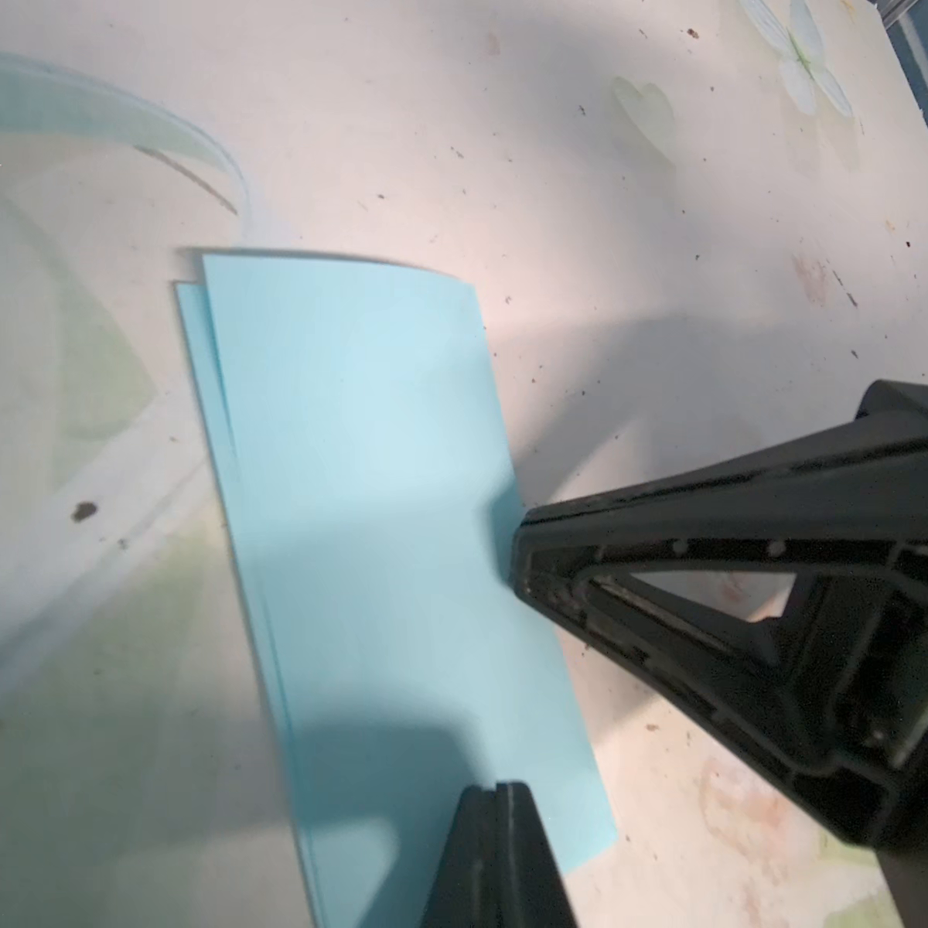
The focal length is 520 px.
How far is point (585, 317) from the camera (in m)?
0.149
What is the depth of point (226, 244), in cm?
10.1
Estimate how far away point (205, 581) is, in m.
0.086
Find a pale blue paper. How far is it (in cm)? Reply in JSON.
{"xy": [413, 668], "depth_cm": 9.9}
